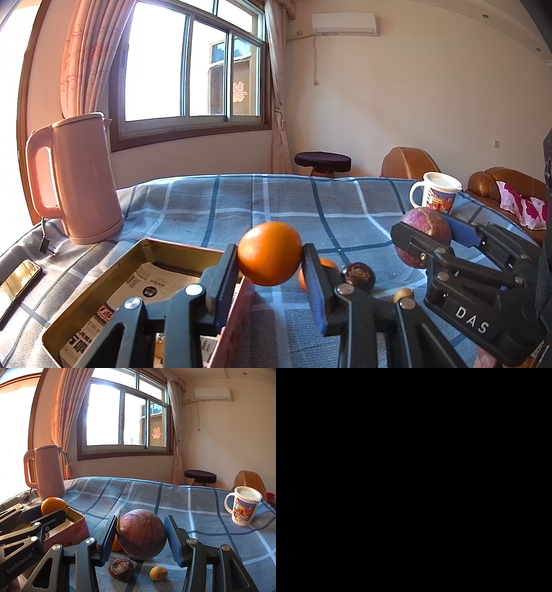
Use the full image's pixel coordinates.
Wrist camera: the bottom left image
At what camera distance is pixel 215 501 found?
33.3 cm

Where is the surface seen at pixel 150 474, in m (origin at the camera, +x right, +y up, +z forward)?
(0.204, 0.083, 1.954)

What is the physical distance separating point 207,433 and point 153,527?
2530 mm

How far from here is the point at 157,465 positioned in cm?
203.9

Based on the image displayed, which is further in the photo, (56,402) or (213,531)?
(56,402)

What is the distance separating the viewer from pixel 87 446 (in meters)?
1.204

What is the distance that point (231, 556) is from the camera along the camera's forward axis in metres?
0.046

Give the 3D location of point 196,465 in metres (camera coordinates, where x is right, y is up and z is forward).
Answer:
(1.231, 0.322, 2.270)

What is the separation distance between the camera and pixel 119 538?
0.307ft

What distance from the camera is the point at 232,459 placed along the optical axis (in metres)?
1.682

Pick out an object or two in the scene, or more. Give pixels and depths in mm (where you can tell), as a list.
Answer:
- large purple passion fruit (143, 527): 90 mm
- printed mug (243, 508)
- small tan longan (158, 573): 128 mm
- pink-sided tin (77, 528): 202 mm
- dark wrinkled passion fruit (121, 568): 134 mm

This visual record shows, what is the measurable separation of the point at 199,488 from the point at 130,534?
36.6cm

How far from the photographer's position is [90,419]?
1.183m

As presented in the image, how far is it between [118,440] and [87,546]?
5.207 ft

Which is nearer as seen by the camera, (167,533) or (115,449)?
(167,533)

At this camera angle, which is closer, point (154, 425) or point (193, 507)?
point (193, 507)

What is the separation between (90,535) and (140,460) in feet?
5.182

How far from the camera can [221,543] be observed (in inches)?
7.29
